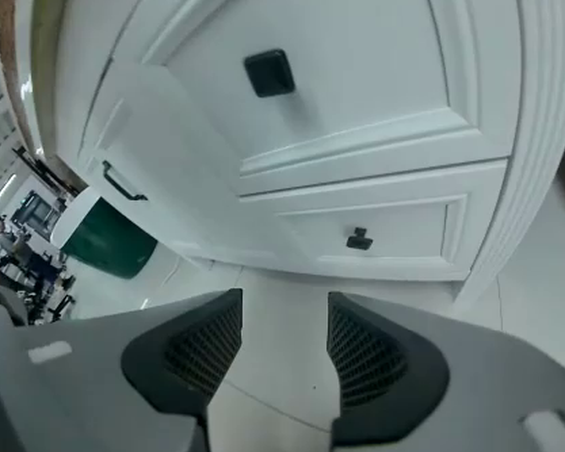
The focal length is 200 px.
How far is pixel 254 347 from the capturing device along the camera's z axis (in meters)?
0.592

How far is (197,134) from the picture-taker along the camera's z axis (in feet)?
0.620

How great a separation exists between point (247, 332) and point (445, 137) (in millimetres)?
694

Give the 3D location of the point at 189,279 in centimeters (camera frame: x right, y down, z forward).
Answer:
(-44.1, 26.2, 93.0)

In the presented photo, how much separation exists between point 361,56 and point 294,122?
0.069m

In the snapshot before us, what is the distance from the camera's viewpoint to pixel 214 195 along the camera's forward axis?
0.945 feet

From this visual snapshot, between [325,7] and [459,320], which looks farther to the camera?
[459,320]

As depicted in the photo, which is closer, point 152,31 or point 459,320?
point 152,31

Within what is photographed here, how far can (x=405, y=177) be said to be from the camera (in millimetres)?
152

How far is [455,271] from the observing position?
261 millimetres

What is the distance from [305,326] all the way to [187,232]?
1.327ft

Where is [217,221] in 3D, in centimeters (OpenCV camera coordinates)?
(-11.9, -0.7, 36.7)

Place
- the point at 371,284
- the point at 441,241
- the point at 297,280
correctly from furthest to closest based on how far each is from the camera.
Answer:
the point at 297,280 → the point at 371,284 → the point at 441,241

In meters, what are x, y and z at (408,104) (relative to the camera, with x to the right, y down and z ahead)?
(0.082, -0.076, 0.105)

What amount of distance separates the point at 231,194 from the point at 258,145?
4.17 inches

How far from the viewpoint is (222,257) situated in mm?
599

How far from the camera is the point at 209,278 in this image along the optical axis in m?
0.858

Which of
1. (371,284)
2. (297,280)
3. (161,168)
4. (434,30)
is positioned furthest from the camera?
(297,280)

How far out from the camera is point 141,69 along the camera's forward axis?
133 millimetres

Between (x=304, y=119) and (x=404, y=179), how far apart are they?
98 millimetres

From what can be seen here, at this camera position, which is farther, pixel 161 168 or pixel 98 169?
pixel 98 169

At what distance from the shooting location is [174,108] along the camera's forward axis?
0.167m

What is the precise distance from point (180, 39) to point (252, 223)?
10.15 inches
